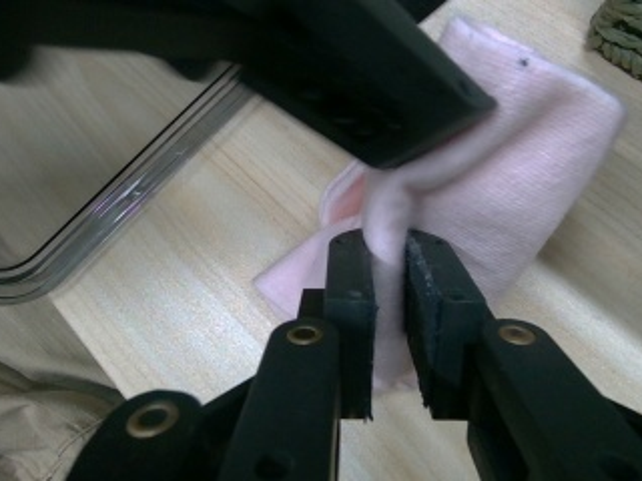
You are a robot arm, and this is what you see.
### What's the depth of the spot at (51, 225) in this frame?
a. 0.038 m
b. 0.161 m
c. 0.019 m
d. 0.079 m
b. 0.161 m

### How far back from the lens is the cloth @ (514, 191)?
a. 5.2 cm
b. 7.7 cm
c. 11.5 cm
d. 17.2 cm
b. 7.7 cm

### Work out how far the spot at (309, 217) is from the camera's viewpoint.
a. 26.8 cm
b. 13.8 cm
b. 13.8 cm

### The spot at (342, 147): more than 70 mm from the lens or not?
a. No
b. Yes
b. Yes

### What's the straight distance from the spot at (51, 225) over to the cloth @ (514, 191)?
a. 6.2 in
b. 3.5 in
a. 6.2 in

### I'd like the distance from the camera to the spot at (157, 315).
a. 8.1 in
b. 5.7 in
b. 5.7 in

